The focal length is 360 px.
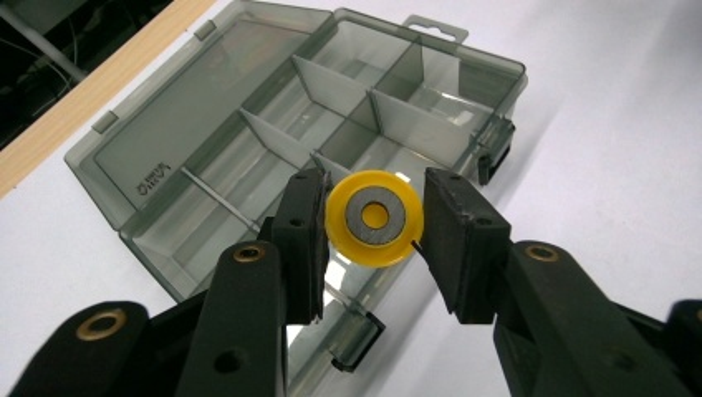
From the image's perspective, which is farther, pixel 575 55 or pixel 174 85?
pixel 174 85

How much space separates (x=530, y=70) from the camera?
0.23 meters

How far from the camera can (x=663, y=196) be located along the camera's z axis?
0.584 feet

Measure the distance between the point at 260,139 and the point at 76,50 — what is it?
5.648ft

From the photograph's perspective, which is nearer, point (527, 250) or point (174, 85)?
point (527, 250)

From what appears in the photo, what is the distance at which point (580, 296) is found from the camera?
59 mm

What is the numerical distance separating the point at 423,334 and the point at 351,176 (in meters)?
0.11

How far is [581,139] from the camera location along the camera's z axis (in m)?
0.20

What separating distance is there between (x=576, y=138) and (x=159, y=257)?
250mm

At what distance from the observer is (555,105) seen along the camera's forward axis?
8.45 inches

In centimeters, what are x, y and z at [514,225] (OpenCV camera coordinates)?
(8.5, 1.4, 18.8)

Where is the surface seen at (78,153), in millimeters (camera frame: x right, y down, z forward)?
(-217, -36, 284)

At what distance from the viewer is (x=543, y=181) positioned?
0.20m

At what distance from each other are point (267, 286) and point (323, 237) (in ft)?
0.11

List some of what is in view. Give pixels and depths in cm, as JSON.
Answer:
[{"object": "open smoky-grey compartment box", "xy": [206, 156], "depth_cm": 21.4}]

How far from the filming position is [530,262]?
0.07 meters

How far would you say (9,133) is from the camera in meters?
1.33

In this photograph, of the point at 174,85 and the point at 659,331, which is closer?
the point at 659,331
